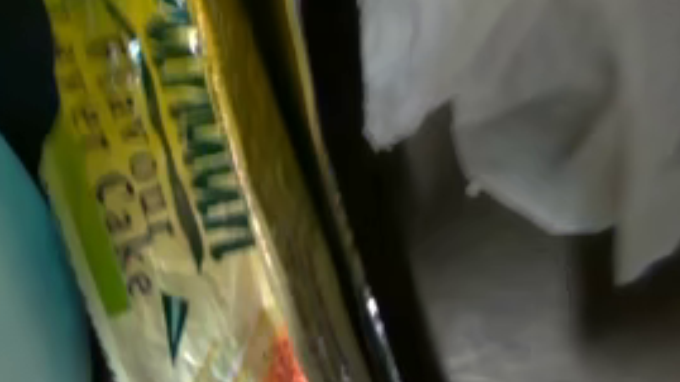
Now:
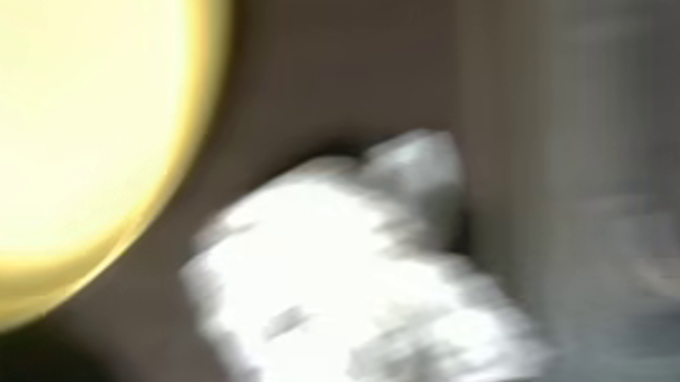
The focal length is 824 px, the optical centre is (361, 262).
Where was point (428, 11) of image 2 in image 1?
out of view
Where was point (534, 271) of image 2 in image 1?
out of view
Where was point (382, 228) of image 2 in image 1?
out of view
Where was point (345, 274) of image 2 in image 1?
out of view
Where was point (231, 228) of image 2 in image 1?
out of view
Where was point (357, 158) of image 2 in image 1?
out of view
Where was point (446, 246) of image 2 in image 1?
out of view
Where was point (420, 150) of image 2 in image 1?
out of view
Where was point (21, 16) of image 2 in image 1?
out of view
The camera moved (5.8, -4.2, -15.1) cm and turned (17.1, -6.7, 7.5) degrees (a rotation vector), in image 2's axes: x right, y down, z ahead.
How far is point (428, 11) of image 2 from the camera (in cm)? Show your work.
Match in image 1: out of view, so can't triangulate
Estimated depth ≈ 22.5 cm
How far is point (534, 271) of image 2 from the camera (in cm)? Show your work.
Match in image 1: out of view, so can't triangulate
Estimated depth ≈ 21.6 cm
